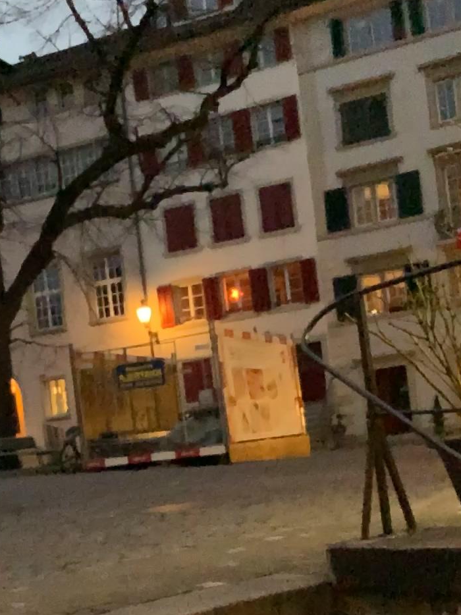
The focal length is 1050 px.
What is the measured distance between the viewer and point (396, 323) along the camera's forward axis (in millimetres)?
4374

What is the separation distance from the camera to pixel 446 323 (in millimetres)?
4162

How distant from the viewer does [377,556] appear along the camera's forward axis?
3.35 metres

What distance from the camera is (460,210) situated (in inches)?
167

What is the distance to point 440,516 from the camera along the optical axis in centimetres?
382

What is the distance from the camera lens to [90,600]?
373 cm

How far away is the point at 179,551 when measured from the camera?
464 centimetres
